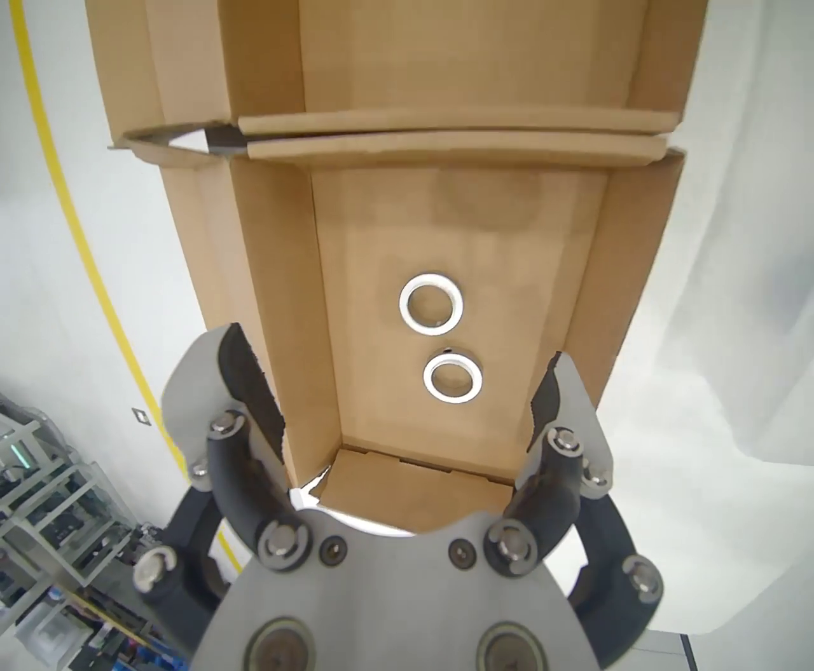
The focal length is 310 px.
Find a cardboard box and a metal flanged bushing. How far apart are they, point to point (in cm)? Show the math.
Cardboard box: pixel (490, 145), depth ≈ 13.4 cm
Metal flanged bushing: pixel (436, 280), depth ≈ 22.4 cm
Difference across the image ≈ 4.5 cm
Depth difference = 22.4 - 13.4 = 9.0 cm
Total distance = √(difference across the image² + depth difference²) = √(4.5² + 9.0²) = 10.1 cm
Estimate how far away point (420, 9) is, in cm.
16.5
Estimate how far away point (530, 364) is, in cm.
24.6
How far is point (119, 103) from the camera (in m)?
0.276
